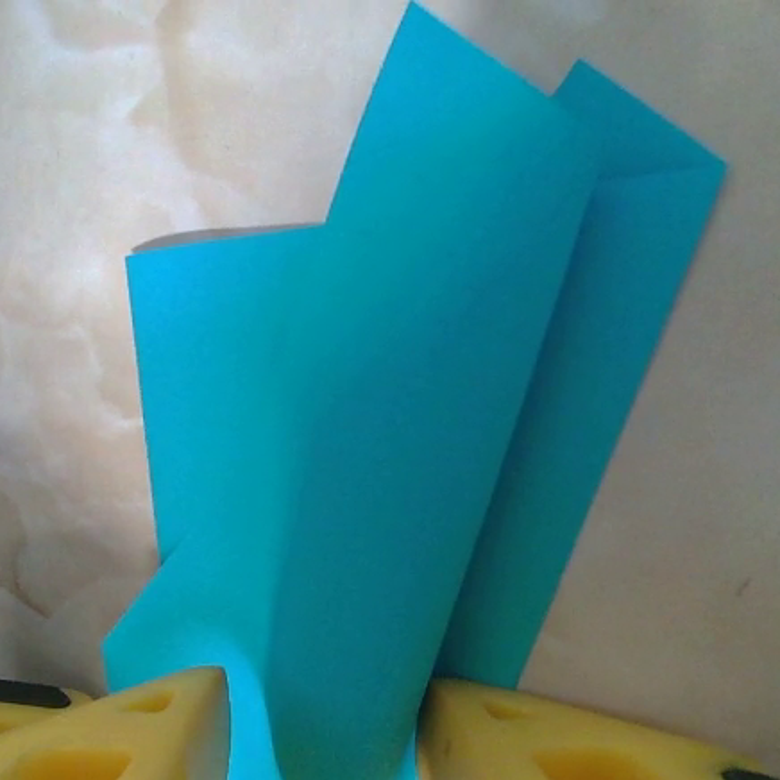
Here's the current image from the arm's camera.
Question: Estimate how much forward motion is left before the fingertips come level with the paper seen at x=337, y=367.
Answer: About 0.2 inches

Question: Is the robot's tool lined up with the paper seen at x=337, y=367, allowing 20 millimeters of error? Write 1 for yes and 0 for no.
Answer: 0

